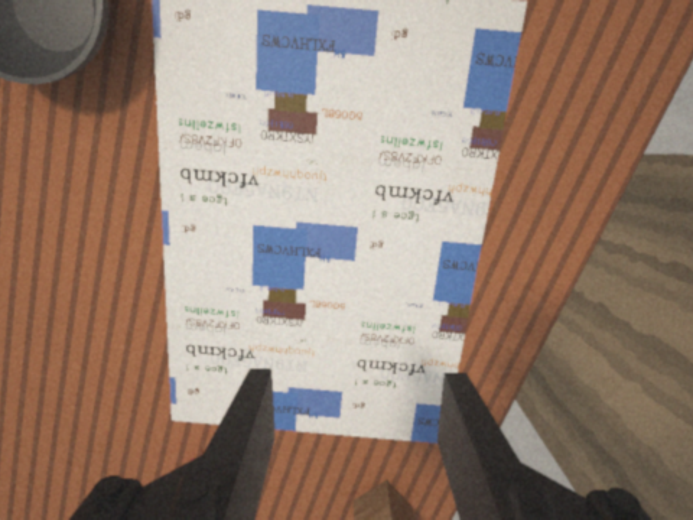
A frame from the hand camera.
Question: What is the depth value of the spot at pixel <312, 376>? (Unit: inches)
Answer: 11.1 inches

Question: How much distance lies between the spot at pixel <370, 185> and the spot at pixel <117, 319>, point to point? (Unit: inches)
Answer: 7.9 inches

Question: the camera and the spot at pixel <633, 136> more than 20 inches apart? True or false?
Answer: false

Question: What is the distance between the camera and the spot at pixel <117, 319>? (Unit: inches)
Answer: 10.7 inches

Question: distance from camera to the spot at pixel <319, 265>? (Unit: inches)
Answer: 10.2 inches

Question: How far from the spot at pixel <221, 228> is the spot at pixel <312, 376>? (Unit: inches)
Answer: 4.9 inches

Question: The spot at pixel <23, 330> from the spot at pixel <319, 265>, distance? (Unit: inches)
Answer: 8.7 inches

